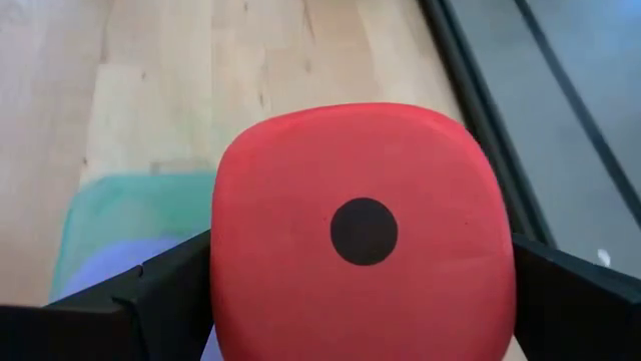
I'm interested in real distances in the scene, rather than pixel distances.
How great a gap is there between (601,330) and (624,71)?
6.339ft

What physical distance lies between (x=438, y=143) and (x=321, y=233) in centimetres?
3.6

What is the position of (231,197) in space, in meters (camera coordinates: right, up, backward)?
(-0.023, -0.003, -0.080)

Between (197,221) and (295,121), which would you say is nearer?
(295,121)

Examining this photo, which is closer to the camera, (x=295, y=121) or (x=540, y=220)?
(x=295, y=121)

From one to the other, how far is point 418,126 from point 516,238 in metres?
0.043

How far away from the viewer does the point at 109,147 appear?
0.769ft

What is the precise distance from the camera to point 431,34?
12.07 inches

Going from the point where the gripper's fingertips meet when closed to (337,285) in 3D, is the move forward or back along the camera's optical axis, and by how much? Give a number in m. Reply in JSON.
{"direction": "back", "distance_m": 0.033}

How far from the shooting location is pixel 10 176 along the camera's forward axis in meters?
0.220

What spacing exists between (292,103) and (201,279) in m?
0.200

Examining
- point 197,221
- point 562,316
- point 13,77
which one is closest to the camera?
point 562,316

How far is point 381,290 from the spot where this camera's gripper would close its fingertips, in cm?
3.3

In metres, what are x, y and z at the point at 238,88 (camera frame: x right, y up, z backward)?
(-0.069, 0.077, -0.264)

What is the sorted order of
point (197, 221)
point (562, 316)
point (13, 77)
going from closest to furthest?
point (562, 316), point (197, 221), point (13, 77)

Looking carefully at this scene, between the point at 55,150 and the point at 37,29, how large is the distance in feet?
0.403

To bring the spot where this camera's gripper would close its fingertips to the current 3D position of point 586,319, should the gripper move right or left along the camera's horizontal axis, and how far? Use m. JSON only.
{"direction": "right", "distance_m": 0.043}

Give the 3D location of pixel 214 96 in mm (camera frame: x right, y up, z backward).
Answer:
(-87, 69, -260)

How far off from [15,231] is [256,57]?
209 millimetres

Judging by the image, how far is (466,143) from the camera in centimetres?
8.2

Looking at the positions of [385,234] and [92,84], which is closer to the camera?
[385,234]

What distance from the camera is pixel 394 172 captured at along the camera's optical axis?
0.079 m

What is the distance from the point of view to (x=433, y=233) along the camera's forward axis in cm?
7.8

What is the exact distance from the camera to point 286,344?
3.00 inches

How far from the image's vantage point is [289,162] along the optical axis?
0.080 m

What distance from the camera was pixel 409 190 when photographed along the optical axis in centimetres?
7.8

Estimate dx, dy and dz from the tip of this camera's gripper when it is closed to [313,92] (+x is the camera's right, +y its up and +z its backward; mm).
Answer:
(-19, 93, -160)
